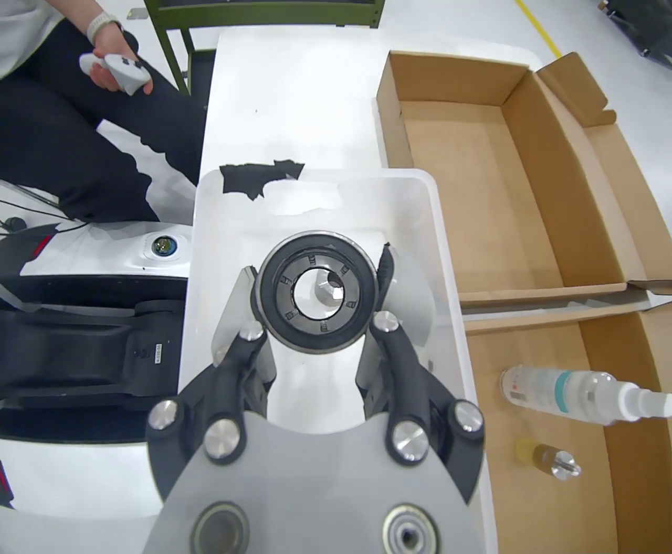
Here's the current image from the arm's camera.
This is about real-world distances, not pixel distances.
The vector from the spot at pixel (x=300, y=367) to the spot at pixel (x=588, y=313) has a length of 27.9 cm.
The vector from the spot at pixel (x=417, y=171) to the spot at pixel (x=206, y=322) has a length of 21.1 cm.
The vector from the spot at pixel (x=432, y=195) to the spot at pixel (x=160, y=230) has a length of 55.2 cm.
For the spot at pixel (x=160, y=230) versus the spot at pixel (x=300, y=367), the deeper object is the spot at pixel (x=160, y=230).
